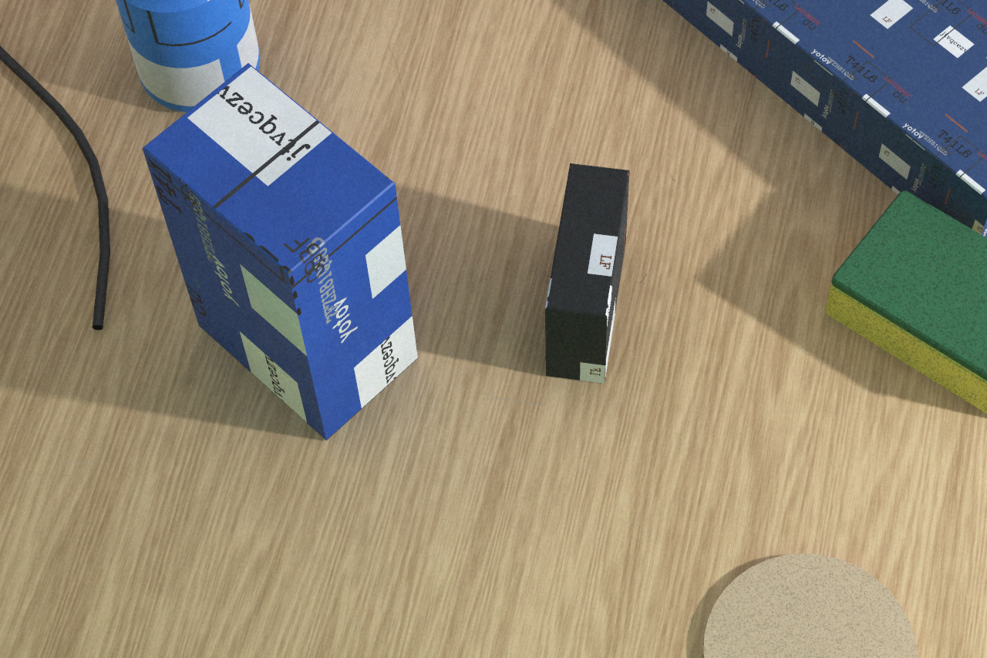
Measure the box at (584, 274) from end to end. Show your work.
Actual size ≈ 10.4 cm
Edge pixels: (569, 378), (601, 167)
Size in the image = √((601 − 569)² + (378 − 167)²) = 213 px
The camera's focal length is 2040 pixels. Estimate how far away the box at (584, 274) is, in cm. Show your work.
Distance from the camera = focal length × actual size ÷ size in the image = 2040 × 10.4 ÷ 213 = 99.6 cm
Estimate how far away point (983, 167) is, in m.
0.99
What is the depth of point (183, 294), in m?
1.02
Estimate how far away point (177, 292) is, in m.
1.03
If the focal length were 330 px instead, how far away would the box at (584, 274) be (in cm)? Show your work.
Distance from the camera = focal length × actual size ÷ size in the image = 330 × 10.4 ÷ 213 = 16.1 cm
